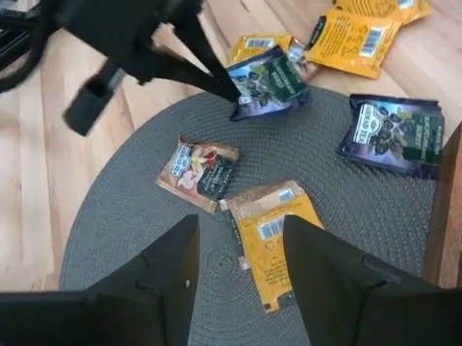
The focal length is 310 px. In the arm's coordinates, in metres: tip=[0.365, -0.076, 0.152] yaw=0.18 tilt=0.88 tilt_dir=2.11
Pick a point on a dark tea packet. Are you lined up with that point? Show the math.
Dark tea packet: at (394, 137)
Where the gripper would land if it went straight down: (308, 279)
Error right in the image ≈ 0.080 m
Error up in the image ≈ 0.099 m
Image right, in the arm's axes = (cos(yaw), sin(yaw)) = (cos(0.18), sin(0.18)) = (0.984, 0.179)
Image up, in the arm's axes = (-sin(yaw), cos(yaw)) = (-0.179, 0.984)
Move = error right × image right + error up × image up = 0.080 × (0.984, 0.179) + 0.099 × (-0.179, 0.984) = (0.061, 0.112) m
Goal = tip + move = (0.365, -0.076) + (0.061, 0.112) = (0.426, 0.036) m
Length of the move = √(0.061² + 0.112²) = 0.128 m
Lined up (within 0.02 m)? 0.128 ≥ 0.02, so no
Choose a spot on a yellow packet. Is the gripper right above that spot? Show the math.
Yellow packet: at (353, 37)
Where the gripper would land if it went straight down: (308, 279)
Error right in the image ≈ 0.070 m
Error up in the image ≈ 0.214 m
Image right, in the arm's axes = (cos(yaw), sin(yaw)) = (cos(0.18), sin(0.18)) = (0.984, 0.179)
Image up, in the arm's axes = (-sin(yaw), cos(yaw)) = (-0.179, 0.984)
Move = error right × image right + error up × image up = 0.070 × (0.984, 0.179) + 0.214 × (-0.179, 0.984) = (0.031, 0.223) m
Goal = tip + move = (0.365, -0.076) + (0.031, 0.223) = (0.396, 0.147) m
Length of the move = √(0.031² + 0.223²) = 0.225 m
Lined up (within 0.02 m)? 0.225 ≥ 0.02, so no
